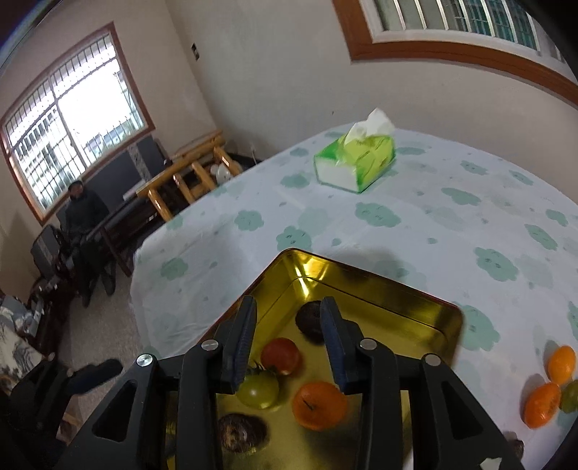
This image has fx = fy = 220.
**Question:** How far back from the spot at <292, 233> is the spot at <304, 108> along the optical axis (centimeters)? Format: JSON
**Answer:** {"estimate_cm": 74.3}

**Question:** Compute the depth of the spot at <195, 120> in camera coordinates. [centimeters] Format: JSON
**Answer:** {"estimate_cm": 218.9}

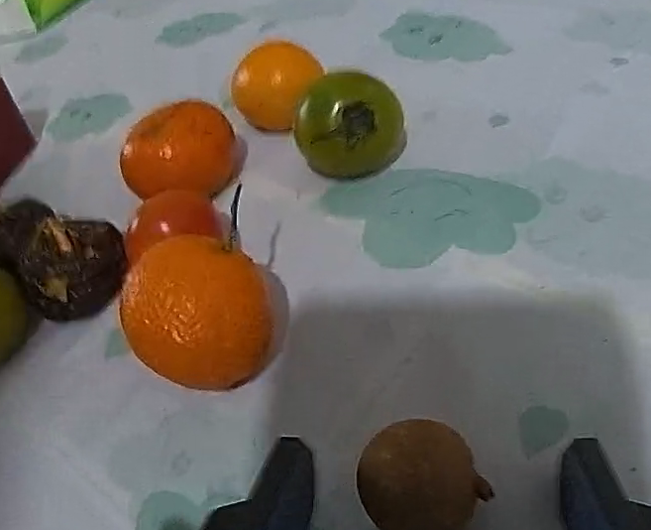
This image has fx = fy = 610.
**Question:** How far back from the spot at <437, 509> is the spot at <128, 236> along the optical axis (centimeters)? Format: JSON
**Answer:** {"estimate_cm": 7.5}

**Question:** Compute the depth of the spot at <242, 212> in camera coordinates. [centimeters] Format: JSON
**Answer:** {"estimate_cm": 20.8}

